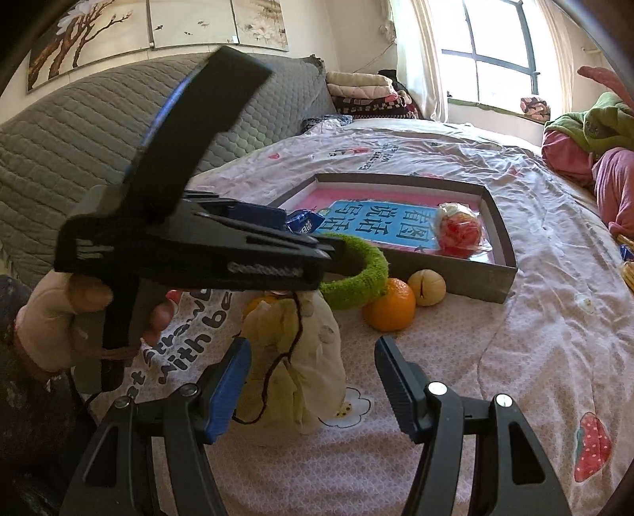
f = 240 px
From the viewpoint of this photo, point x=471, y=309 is 16.8 centimeters away.
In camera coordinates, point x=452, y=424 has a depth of 5.4 centimeters.
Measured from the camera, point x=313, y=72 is 128.8 centimeters away.
